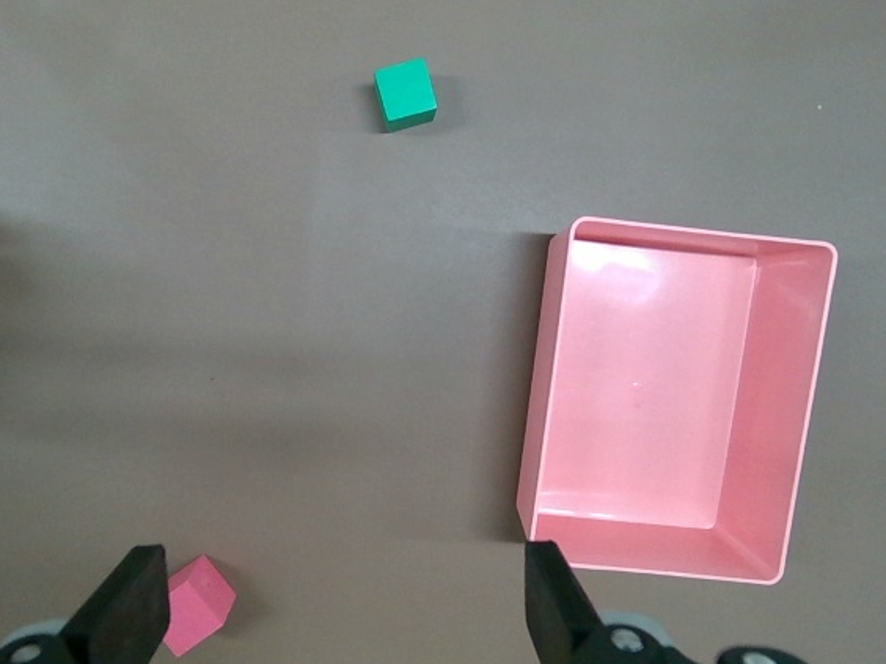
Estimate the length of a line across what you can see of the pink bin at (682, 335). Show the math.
Real span ≈ 32.8 cm
Opposite edges: (652, 571), (695, 230)
Apparent span = √((695 − 652)² + (571 − 230)²) = 344 px
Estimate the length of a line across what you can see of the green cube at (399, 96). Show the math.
Real span ≈ 5.0 cm
Opposite edges: (380, 101), (432, 88)
Apparent span = √((432 − 380)² + (101 − 88)²) = 54 px
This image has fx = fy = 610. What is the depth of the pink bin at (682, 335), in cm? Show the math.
Distance = focal length × real span / apparent span = 610 × 32.8 / 344 = 58.2 cm
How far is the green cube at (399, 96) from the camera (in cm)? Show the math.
Distance = focal length × real span / apparent span = 610 × 5.0 / 54 = 56.5 cm
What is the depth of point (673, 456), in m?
0.655
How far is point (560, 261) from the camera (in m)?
0.582
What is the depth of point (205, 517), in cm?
65.9
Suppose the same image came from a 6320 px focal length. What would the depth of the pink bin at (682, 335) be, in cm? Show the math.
Distance = focal length × real span / apparent span = 6320 × 32.8 / 344 = 602.6 cm
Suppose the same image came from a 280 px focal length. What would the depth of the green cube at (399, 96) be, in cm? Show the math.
Distance = focal length × real span / apparent span = 280 × 5.0 / 54 = 25.9 cm
